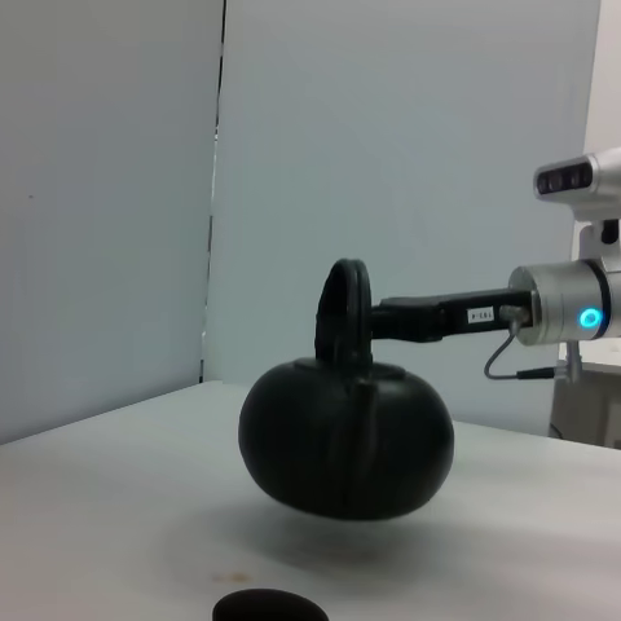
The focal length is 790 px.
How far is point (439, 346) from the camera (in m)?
0.863
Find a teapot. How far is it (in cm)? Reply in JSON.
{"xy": [344, 437], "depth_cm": 42.3}
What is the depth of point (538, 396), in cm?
82.4
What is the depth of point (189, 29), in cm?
86.3
